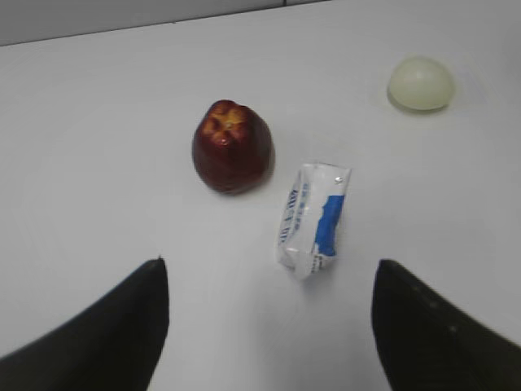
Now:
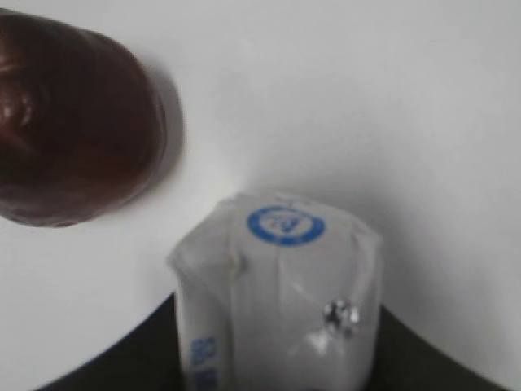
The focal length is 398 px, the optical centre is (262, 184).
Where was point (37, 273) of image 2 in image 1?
[193, 216]
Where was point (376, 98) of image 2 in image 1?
[351, 161]
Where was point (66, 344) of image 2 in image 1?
[201, 249]
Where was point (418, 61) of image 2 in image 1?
[368, 149]
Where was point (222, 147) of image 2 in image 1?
[284, 172]
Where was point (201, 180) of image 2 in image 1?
[273, 184]
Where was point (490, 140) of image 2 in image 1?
[396, 183]
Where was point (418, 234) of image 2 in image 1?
[364, 218]
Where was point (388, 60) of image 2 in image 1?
[357, 147]
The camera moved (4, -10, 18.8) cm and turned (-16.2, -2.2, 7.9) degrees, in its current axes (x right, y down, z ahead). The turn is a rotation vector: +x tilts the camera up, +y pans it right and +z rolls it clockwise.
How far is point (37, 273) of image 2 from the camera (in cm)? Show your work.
In image 1: (193, 216)
Lens distortion: small
Corrected for the turn = (193, 216) rotated by (16.2, 2.2, -7.9) degrees = (205, 111)
Shift in x = 205 - 37 = 168 px
Pixels from centre = 205 - 262 = -57 px
Depth = (focal length · move right - pixels from centre · move ahead) / shift = (398 · 4 - (-57) · 18.8) / 168 = (1592 - (-1071.6)) / 168 = 2663.6 / 168 = 15.9 cm
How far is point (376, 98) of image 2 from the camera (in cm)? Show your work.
In image 1: (351, 161)
Lens distortion: small
Corrected for the turn = (351, 161) rotated by (16.2, 2.2, -7.9) degrees = (361, 28)
Shift in y = 28 - 98 = -70 px
Pixels from centre = 28 - 184 = -156 px
Depth = (focal length · move down - pixels from centre · move ahead) / shift = (398 · (-10) - (-156) · 18.8) / (-70) = (-3980 - (-2932.8)) / (-70) = -1047.2 / (-70) = 15.0 cm
